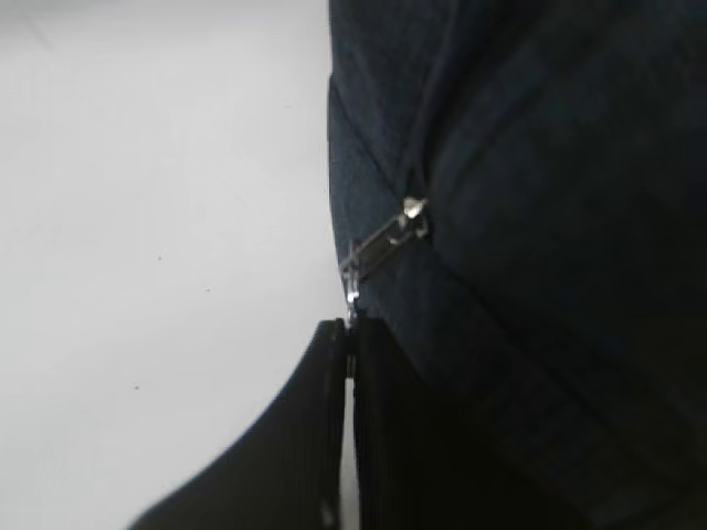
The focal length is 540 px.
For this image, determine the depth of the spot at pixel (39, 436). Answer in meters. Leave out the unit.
0.164

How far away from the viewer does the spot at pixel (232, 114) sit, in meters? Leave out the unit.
0.248

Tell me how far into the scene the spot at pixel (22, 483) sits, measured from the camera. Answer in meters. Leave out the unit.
0.156

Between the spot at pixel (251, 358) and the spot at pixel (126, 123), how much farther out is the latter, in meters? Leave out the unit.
0.062

